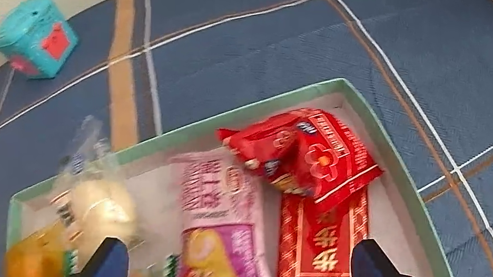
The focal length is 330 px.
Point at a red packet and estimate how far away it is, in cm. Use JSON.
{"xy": [298, 154], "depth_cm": 16.4}
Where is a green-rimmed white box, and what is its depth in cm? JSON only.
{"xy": [386, 152], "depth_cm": 18.9}
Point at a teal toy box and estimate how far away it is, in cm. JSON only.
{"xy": [36, 39], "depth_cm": 30.9}
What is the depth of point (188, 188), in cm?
19.3
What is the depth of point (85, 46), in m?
0.365
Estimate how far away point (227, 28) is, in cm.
30.7
